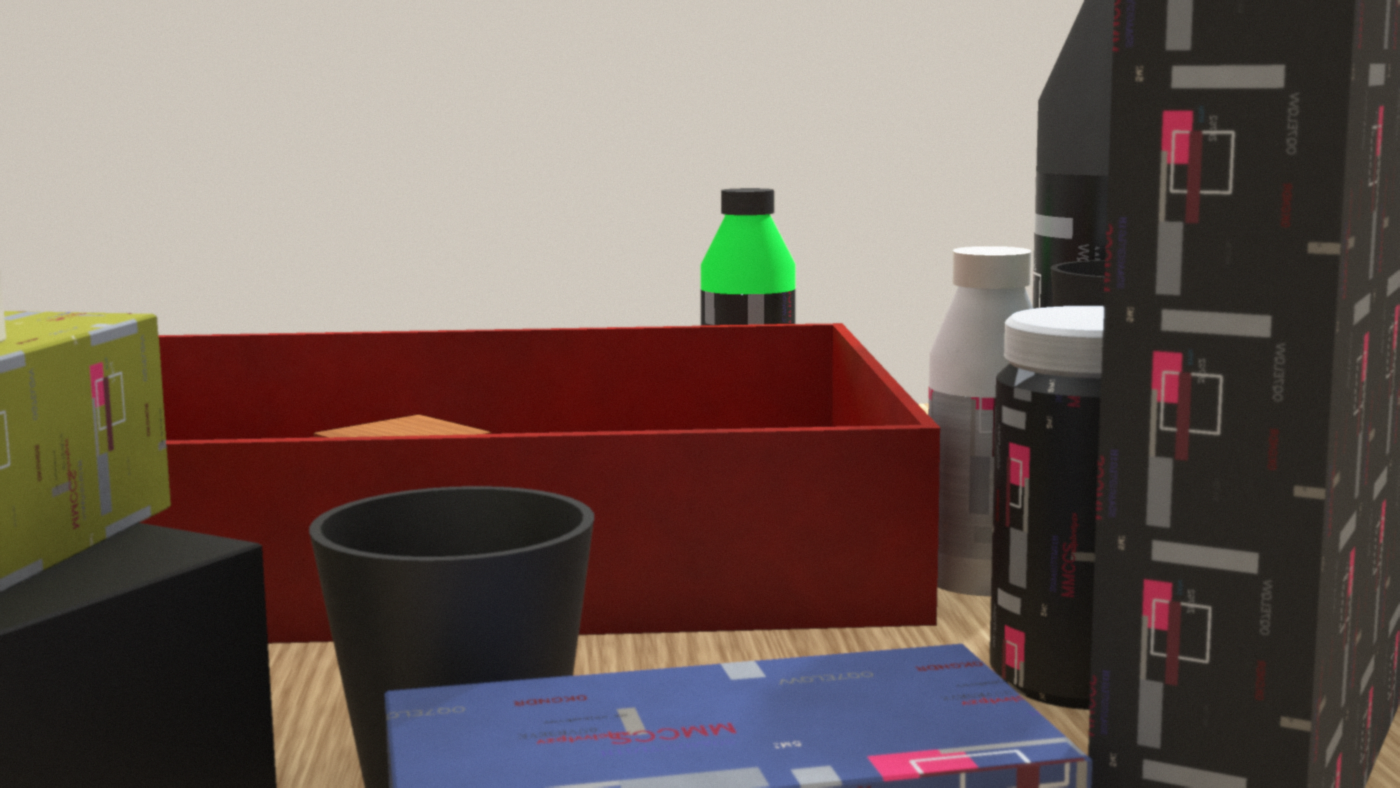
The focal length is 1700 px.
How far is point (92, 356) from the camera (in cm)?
45.1
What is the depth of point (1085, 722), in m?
0.535
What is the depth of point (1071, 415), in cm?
52.3
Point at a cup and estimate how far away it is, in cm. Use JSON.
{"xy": [448, 598], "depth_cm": 44.2}
